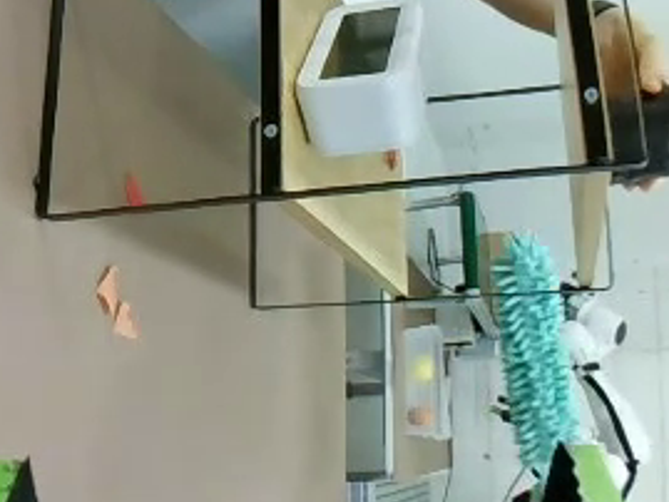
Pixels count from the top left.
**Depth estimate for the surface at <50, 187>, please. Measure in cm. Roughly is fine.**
Roughly 55cm

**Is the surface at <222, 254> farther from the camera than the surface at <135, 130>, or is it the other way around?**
The surface at <222, 254>

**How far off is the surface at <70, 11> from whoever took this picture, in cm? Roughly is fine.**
Roughly 59cm

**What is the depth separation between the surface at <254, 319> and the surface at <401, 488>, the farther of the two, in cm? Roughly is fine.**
Roughly 151cm

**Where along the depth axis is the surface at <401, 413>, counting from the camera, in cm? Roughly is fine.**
Roughly 222cm

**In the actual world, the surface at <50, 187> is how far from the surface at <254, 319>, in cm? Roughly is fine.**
Roughly 39cm

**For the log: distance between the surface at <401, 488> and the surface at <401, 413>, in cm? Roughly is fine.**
Roughly 32cm

